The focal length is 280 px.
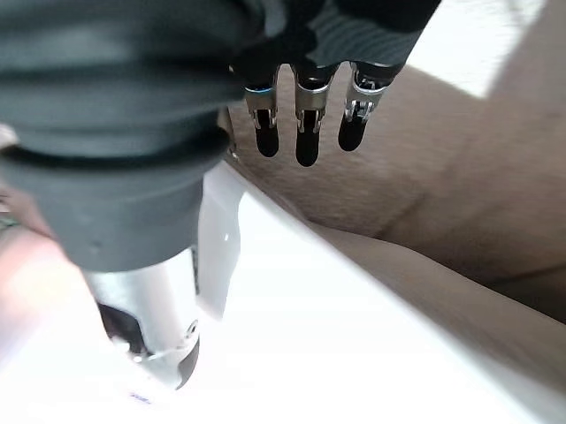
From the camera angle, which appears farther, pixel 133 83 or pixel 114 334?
pixel 114 334

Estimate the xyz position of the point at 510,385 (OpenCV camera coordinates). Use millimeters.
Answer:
(88, 59, 101)

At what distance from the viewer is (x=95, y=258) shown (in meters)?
0.063

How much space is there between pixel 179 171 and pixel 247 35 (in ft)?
0.100

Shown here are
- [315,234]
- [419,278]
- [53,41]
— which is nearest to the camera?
[53,41]

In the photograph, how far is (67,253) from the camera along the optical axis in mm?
64

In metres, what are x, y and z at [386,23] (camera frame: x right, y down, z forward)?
(0.029, -0.050, 0.069)

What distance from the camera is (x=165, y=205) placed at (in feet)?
0.204

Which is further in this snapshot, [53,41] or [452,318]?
[452,318]

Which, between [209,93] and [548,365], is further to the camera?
[548,365]

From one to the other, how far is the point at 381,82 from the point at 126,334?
4.72 inches

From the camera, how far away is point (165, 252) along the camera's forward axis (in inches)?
2.68

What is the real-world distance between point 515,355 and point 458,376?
0.034 meters

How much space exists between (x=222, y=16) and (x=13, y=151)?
0.146 ft

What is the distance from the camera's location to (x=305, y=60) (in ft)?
0.264

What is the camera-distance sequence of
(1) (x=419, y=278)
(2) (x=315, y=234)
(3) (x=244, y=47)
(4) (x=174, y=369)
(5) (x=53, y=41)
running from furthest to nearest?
(1) (x=419, y=278) → (2) (x=315, y=234) → (4) (x=174, y=369) → (3) (x=244, y=47) → (5) (x=53, y=41)

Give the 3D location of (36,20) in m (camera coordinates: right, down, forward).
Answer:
(-0.033, -0.029, 0.038)

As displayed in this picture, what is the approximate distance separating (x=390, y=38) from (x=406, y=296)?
0.302 feet

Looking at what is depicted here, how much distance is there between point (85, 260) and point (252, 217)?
0.069m

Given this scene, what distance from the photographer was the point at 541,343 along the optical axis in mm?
136

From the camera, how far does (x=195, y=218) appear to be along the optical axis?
0.072m

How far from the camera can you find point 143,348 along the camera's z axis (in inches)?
3.03

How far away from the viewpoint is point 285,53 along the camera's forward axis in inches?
3.02
